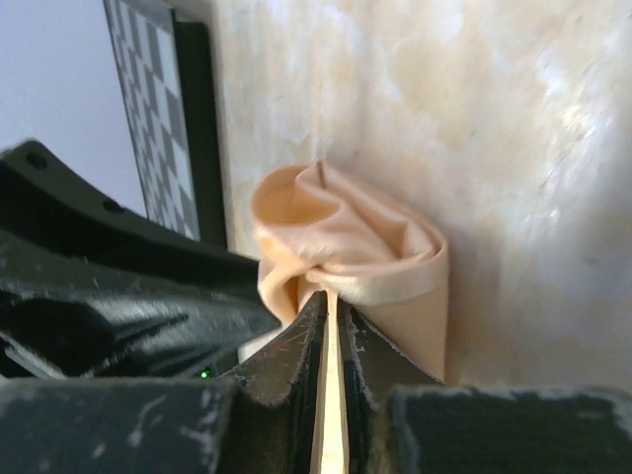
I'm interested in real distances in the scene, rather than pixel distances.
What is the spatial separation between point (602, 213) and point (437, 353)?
6.2 cm

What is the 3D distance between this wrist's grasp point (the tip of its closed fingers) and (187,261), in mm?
70

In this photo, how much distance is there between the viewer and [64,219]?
0.177 metres

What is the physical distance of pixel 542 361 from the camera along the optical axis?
94mm

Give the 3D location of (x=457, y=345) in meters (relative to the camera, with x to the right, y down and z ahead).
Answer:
(0.040, 0.031, 0.119)

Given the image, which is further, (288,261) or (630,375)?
(288,261)

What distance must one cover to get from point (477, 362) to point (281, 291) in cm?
6.4

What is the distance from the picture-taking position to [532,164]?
0.085m

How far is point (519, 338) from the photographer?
98mm

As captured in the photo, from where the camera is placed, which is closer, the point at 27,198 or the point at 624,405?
the point at 624,405

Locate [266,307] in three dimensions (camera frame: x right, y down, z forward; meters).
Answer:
(-0.019, 0.027, 0.165)

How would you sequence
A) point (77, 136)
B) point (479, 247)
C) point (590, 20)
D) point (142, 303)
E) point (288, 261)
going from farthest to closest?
1. point (77, 136)
2. point (142, 303)
3. point (288, 261)
4. point (479, 247)
5. point (590, 20)

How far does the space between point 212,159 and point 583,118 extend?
0.246m

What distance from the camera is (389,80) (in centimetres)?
11.8

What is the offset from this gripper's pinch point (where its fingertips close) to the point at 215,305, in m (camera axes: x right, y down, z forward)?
(-0.043, 0.004, 0.012)

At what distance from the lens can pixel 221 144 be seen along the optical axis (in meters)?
0.278

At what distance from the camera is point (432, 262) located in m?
0.108

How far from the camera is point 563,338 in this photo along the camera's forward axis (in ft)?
0.287

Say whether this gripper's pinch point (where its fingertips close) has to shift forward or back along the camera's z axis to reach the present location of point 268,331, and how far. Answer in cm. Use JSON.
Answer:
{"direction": "forward", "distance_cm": 1.8}

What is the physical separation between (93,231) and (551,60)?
0.563 ft

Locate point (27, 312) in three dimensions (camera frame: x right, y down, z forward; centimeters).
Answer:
(-10.3, 2.7, 15.7)

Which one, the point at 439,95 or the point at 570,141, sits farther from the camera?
the point at 439,95

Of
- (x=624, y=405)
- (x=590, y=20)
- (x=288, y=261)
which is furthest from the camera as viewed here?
(x=288, y=261)

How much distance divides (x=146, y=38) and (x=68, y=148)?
370mm

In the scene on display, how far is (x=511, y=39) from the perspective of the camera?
0.082 m

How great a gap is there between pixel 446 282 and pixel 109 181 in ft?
2.100

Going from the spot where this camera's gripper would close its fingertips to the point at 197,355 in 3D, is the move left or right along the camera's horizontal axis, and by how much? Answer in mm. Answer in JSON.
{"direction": "left", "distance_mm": 53}
